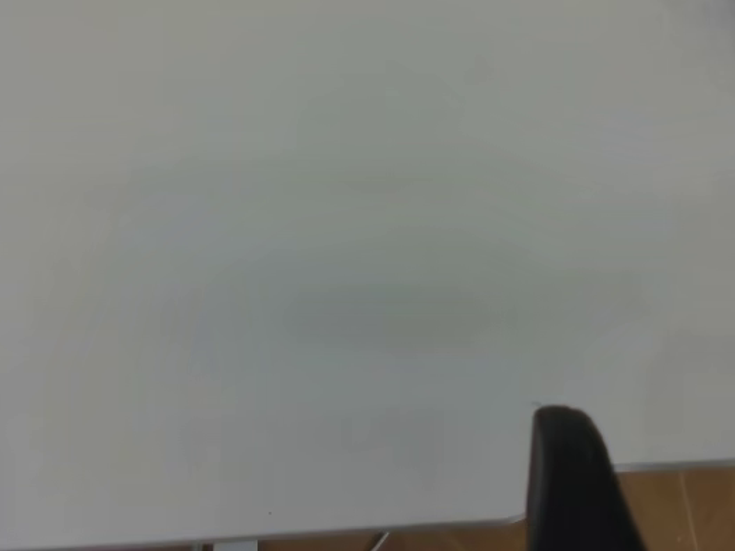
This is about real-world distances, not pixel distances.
Operator: Estimate the distance that separates point (89,110) and point (398,249).
Robot: roughly 20.0 cm
Operator: Estimate the distance that separates point (574,241) and point (196,425).
Robot: roughly 22.4 cm
Operator: Estimate the distance that separates point (732,358) and point (215,116).
Robot: roughly 31.7 cm
Operator: If I'm looking through this camera, how far away is point (215,116)?
Robot: roughly 50.4 cm
